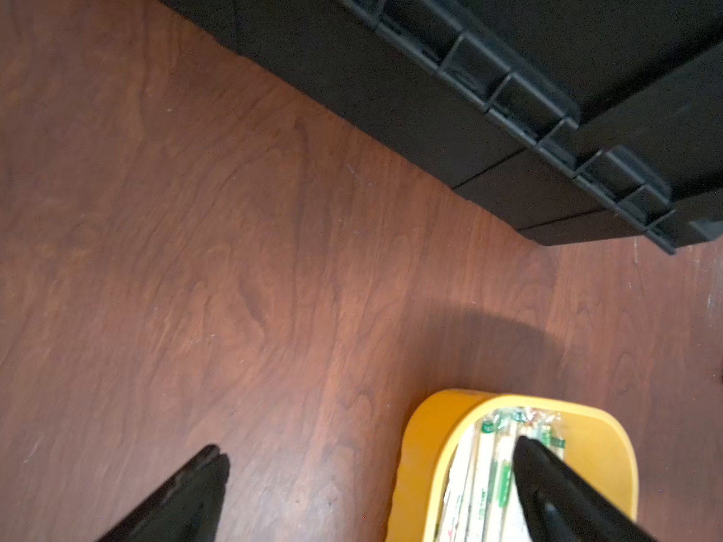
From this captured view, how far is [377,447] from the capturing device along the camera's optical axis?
214 millimetres

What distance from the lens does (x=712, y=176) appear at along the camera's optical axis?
13.2 cm

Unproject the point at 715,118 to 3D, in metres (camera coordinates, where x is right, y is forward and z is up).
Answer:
(0.135, 0.110, 0.054)

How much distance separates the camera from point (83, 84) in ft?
0.591

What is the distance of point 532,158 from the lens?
0.165 meters

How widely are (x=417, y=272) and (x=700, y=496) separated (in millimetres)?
407

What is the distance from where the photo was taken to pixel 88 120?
0.180 m

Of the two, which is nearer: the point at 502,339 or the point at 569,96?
the point at 569,96

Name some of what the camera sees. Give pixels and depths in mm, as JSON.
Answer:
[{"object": "tray", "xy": [425, 449], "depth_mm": 184}]

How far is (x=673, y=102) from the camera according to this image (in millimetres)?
108

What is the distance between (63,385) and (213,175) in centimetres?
13.4

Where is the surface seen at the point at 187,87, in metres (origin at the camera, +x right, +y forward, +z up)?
(-0.107, 0.195, 0.106)

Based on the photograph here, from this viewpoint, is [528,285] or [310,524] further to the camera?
[528,285]

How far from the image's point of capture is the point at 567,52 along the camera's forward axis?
11.3 centimetres

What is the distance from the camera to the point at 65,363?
0.169 meters

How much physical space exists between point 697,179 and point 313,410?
0.783 ft

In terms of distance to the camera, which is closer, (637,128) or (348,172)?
(637,128)

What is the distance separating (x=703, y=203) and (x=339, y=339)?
0.209 meters
